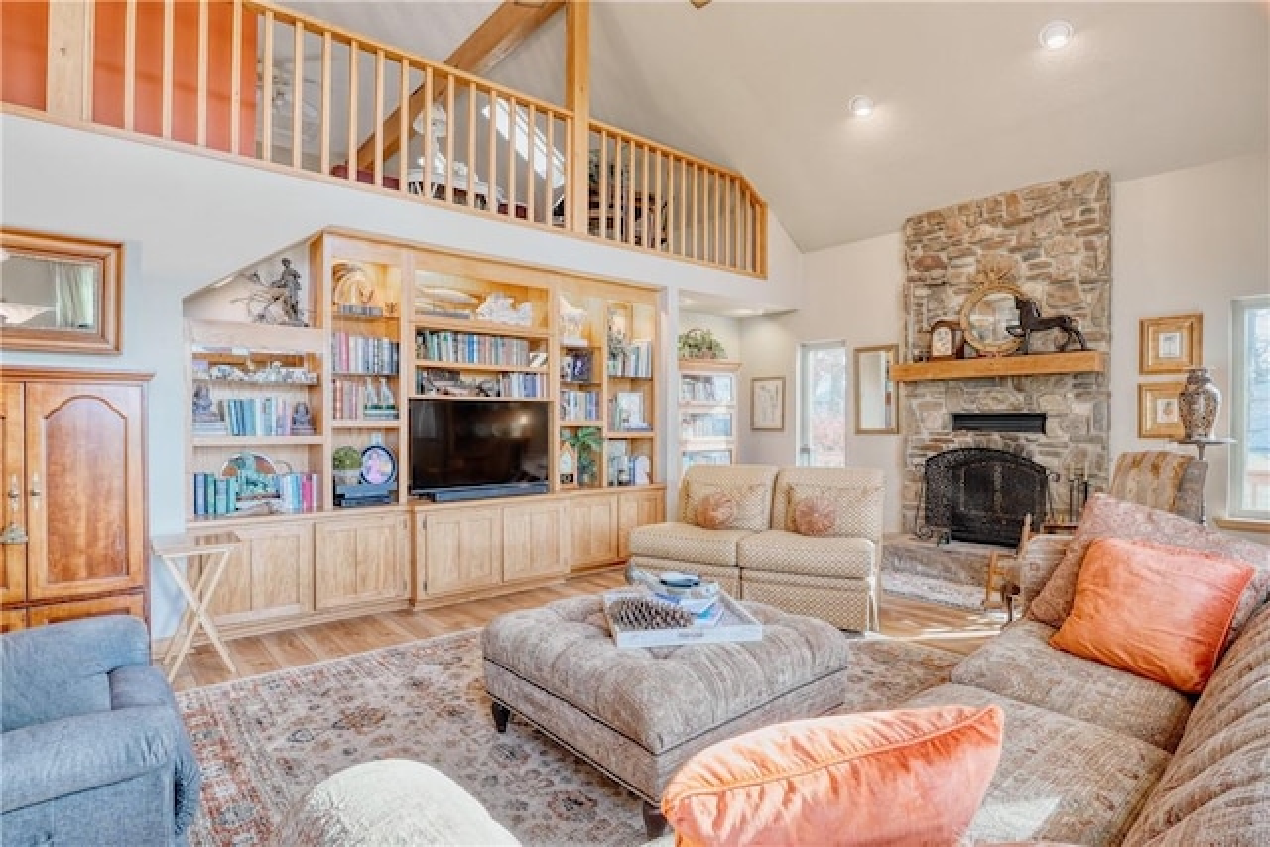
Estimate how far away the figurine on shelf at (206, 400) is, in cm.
377.9
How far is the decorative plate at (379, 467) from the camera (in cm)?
431.6
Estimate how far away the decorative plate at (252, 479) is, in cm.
394.9
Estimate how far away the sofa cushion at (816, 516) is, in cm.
405.1
